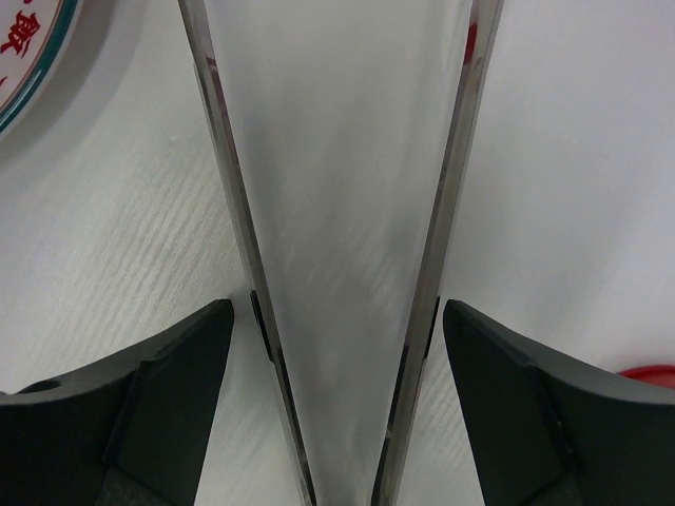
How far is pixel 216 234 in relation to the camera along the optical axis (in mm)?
150

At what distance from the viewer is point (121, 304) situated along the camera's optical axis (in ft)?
0.488

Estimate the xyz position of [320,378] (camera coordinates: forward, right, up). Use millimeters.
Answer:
(157, -8, -46)

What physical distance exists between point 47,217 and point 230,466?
0.113 meters

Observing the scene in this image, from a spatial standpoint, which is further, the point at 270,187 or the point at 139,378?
the point at 270,187

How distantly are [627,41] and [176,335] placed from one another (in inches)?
7.62

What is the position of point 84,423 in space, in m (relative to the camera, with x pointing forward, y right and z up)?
(0.066, -0.041, -0.027)

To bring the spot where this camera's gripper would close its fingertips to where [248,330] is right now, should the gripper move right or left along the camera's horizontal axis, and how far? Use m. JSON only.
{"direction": "left", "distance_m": 0.033}

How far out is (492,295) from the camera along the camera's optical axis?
0.526 feet

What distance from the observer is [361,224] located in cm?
15.4

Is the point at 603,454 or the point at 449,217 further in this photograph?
the point at 449,217

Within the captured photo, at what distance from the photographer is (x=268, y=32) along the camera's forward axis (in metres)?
0.147

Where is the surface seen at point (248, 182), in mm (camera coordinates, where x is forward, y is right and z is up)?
(150, -34, 27)

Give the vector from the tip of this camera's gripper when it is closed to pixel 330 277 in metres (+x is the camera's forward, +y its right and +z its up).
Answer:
(0.005, -0.002, 0.012)

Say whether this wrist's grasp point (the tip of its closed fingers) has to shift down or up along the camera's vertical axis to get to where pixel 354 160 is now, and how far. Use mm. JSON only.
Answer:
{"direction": "up", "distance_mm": 55}

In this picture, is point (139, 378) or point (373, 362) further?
point (373, 362)

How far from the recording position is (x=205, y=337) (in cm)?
12.2

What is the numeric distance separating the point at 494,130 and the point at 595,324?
8.8 centimetres

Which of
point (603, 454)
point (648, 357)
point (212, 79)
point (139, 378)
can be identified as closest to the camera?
point (603, 454)

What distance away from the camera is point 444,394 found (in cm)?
16.1

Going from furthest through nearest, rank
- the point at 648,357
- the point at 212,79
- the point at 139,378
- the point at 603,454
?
the point at 648,357 > the point at 212,79 > the point at 139,378 > the point at 603,454

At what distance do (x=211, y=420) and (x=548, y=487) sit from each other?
94 mm

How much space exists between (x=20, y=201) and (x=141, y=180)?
42mm

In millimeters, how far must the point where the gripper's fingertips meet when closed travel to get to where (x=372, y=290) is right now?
17

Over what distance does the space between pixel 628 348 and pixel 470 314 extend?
89 mm

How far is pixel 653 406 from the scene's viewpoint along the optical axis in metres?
0.051

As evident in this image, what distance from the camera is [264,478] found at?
0.157 m
